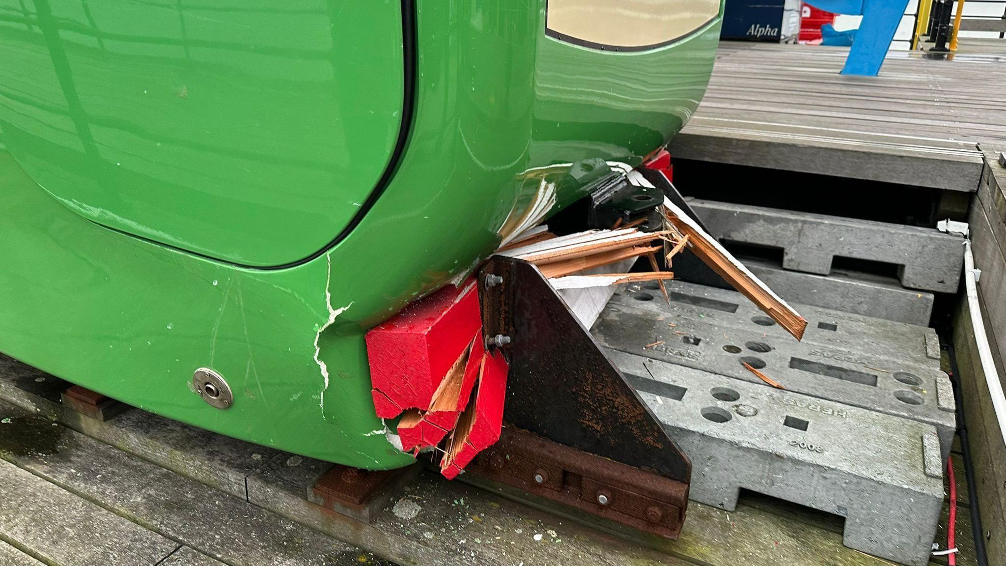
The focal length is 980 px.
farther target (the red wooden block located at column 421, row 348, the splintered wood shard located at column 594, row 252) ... the splintered wood shard
